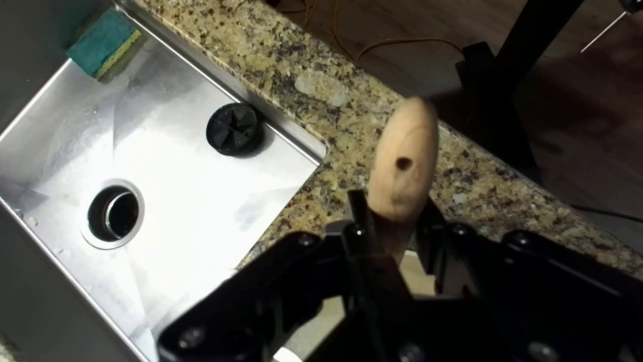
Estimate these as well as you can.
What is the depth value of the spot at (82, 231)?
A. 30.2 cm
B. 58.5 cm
B.

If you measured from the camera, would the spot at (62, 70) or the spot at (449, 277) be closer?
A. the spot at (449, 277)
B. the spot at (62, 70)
A.

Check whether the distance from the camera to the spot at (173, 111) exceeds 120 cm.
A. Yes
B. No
B.

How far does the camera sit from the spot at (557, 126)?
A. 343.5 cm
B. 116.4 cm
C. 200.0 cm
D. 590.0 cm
B.

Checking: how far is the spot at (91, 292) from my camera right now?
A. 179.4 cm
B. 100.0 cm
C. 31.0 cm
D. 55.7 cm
D.

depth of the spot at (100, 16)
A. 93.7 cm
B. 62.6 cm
B.

